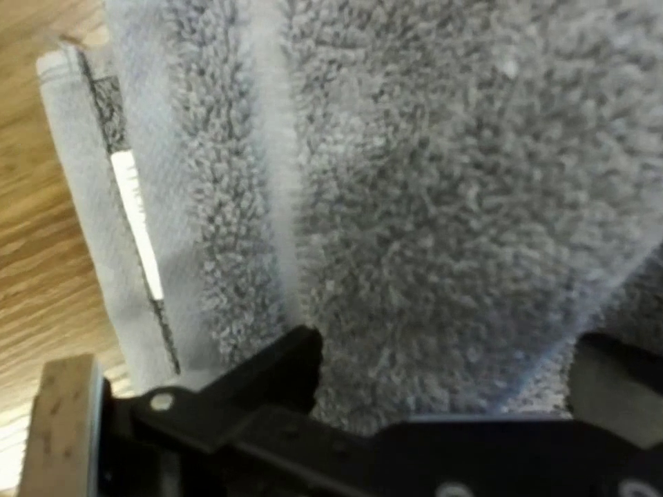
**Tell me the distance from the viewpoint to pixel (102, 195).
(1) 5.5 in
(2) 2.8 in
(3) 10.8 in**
(1)

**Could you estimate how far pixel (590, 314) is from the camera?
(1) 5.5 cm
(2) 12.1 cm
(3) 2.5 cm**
(2)

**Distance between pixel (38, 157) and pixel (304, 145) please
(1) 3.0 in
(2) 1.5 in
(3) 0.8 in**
(1)

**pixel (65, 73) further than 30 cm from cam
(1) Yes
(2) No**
(2)

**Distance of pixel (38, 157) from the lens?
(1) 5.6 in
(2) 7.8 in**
(1)

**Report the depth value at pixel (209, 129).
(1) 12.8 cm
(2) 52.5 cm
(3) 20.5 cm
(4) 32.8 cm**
(1)

